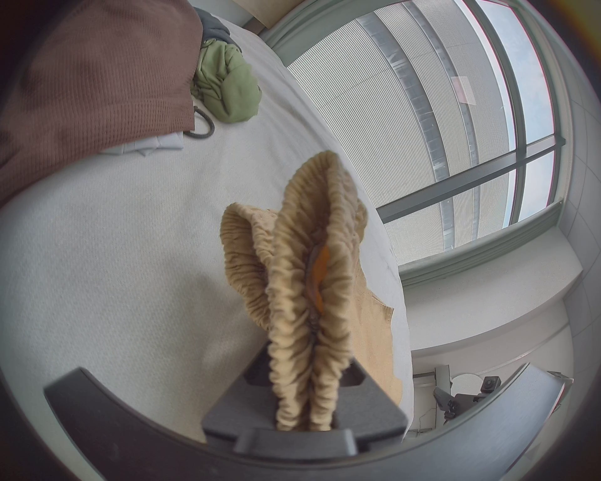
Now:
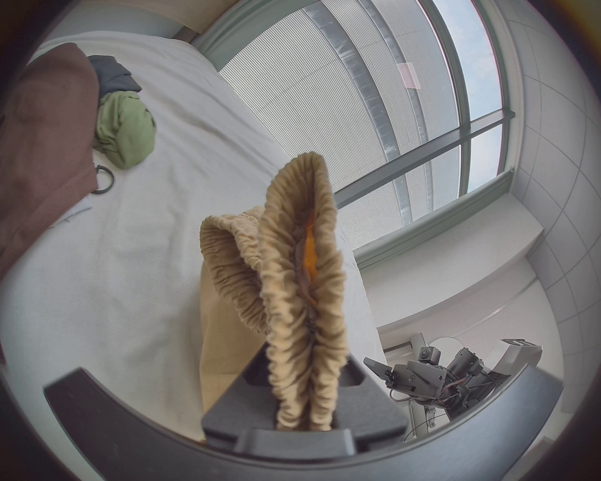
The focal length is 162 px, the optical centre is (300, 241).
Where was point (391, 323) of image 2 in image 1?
[422, 348]
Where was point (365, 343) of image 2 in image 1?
[404, 365]
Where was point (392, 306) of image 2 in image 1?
[426, 332]
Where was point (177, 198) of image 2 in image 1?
[279, 172]
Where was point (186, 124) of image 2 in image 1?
[277, 104]
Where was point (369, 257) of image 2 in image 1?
[412, 276]
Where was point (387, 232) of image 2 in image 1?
[434, 253]
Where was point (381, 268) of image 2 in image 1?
[421, 290]
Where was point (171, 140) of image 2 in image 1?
[267, 114]
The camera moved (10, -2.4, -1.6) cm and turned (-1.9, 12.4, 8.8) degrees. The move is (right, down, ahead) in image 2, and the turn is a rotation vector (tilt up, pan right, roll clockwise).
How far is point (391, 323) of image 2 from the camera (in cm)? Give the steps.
Match in image 1: (422, 348)
Lens distortion: too large to triangulate
Depth ≈ 164.0 cm
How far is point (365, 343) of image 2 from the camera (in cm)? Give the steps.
Match in image 1: (404, 365)
Lens distortion: too large to triangulate
Depth ≈ 61.2 cm
